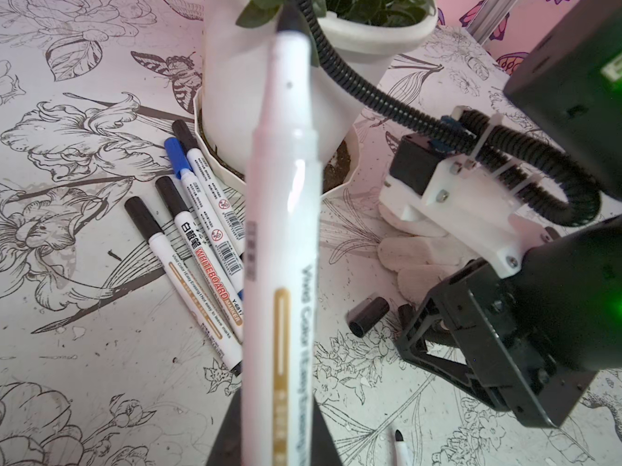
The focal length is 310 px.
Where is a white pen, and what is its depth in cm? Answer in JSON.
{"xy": [267, 444], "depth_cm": 5.4}
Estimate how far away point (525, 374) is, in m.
0.135
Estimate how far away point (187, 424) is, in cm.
17.9
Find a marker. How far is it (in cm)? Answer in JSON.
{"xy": [227, 346], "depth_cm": 19.3}
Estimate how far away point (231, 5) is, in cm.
17.2
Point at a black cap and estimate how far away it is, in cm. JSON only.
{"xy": [140, 215], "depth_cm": 22.2}
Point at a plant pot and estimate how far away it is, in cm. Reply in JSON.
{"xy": [236, 47], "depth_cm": 19.0}
